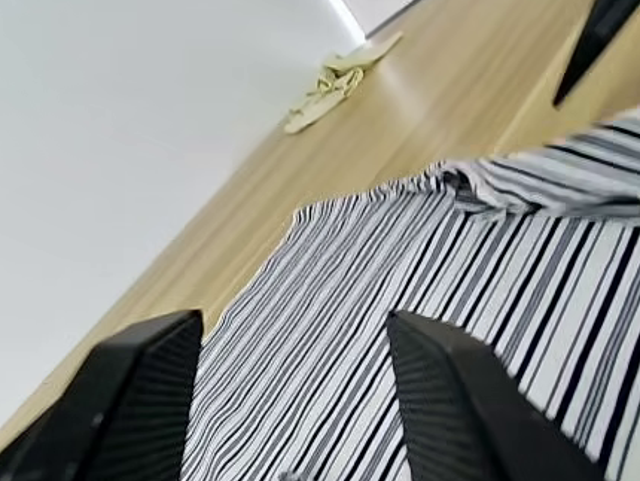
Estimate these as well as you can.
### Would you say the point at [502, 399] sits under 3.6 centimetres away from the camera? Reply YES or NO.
NO

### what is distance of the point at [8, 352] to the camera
0.617 metres from the camera.

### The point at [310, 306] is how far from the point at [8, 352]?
Roughly 0.535 metres.

